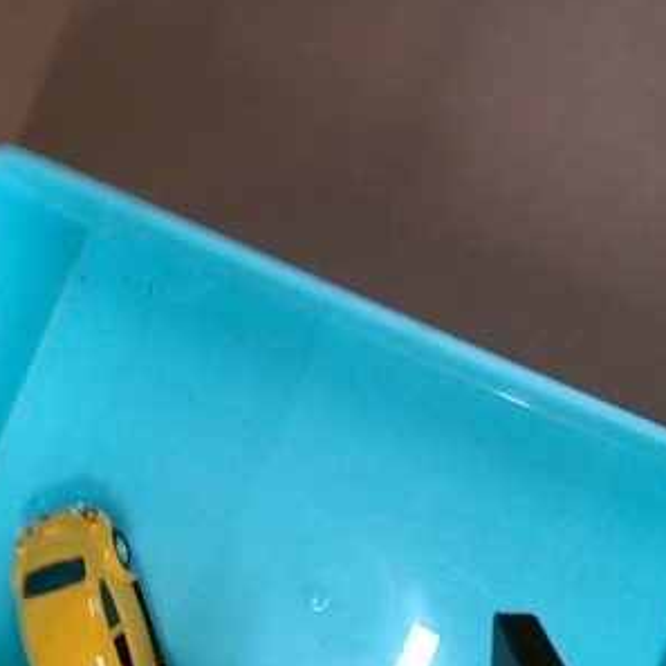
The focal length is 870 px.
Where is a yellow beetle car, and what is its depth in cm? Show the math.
Location: (88, 635)
Edges: (30, 661), (151, 619)
Size in pixels = √((151 − 30)² + (661 − 619)²) = 128 px
Actual size ≈ 5.0 cm
Distance = focal length × actual size / size in pixels = 870 × 5.0 / 128 = 34.0 cm
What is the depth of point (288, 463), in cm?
36.2
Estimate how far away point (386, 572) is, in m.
0.360
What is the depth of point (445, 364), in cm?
35.4
